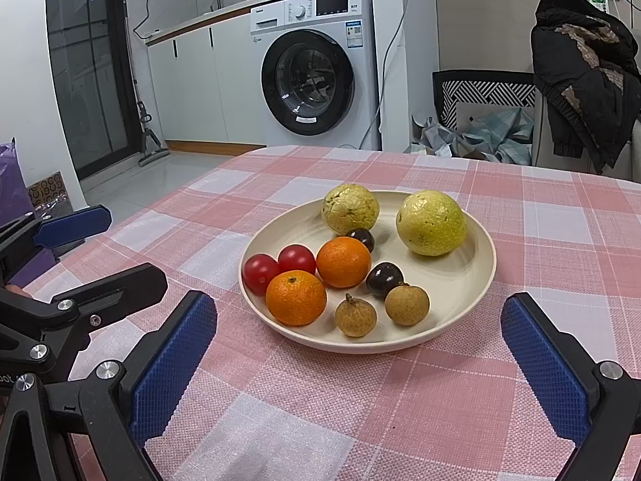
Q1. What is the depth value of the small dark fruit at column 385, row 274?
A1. ~245 millimeters.

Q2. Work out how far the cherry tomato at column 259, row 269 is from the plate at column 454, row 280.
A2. ~149 millimeters.

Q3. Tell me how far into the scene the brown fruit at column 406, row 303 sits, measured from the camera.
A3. ~215 millimeters.

